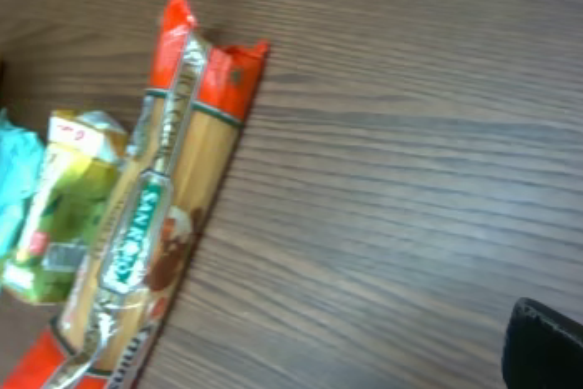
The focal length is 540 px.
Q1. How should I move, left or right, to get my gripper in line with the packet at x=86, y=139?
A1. It's left for the packet at x=86, y=139.

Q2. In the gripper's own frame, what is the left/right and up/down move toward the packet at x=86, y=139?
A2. The alignment correction needed for the packet at x=86, y=139 in the tool frame is 10.7 centimeters to the left and 9.0 centimeters down.

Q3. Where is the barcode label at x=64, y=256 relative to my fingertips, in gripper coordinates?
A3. It's 12.4 centimeters to the left, 16.6 centimeters down and 23.5 centimeters forward in the gripper's frame.

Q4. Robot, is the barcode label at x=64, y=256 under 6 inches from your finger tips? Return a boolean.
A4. False

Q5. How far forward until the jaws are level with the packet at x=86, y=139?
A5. Approx. 26.5 centimeters.

